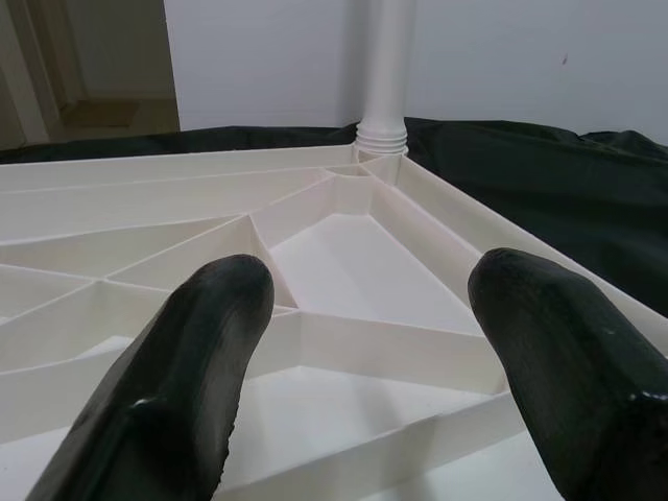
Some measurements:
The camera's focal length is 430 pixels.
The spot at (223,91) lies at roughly 436mm from the camera.
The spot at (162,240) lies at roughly 227mm from the camera.
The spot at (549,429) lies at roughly 69mm from the camera.
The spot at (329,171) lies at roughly 309mm from the camera.
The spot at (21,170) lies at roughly 255mm from the camera.
